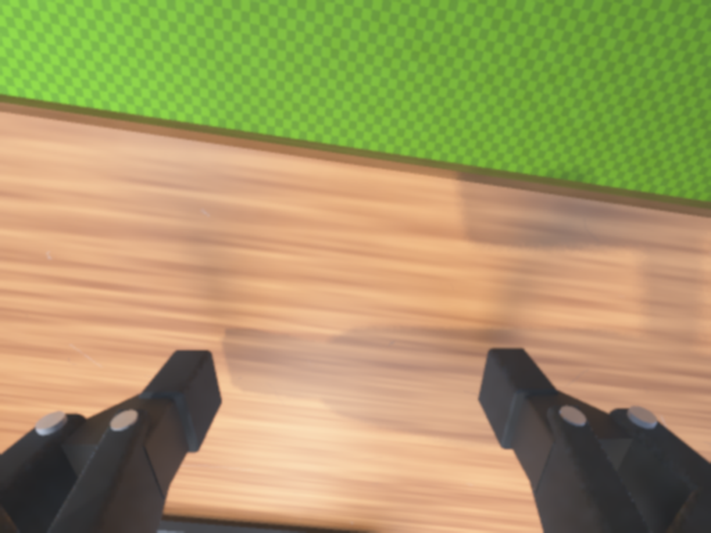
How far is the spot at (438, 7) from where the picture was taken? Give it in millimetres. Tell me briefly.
From the viewpoint of this photo, the spot at (438, 7) is 560 mm away.
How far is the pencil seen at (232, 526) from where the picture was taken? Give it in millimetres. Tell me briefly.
From the viewpoint of this photo, the pencil seen at (232, 526) is 146 mm away.
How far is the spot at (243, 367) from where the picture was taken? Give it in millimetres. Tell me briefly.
From the viewpoint of this photo, the spot at (243, 367) is 109 mm away.
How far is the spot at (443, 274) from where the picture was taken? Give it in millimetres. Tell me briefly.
From the viewpoint of this photo, the spot at (443, 274) is 92 mm away.
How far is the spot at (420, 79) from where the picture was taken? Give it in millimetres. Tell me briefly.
From the viewpoint of this photo, the spot at (420, 79) is 608 mm away.
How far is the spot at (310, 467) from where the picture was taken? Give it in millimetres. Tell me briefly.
From the viewpoint of this photo, the spot at (310, 467) is 132 mm away.
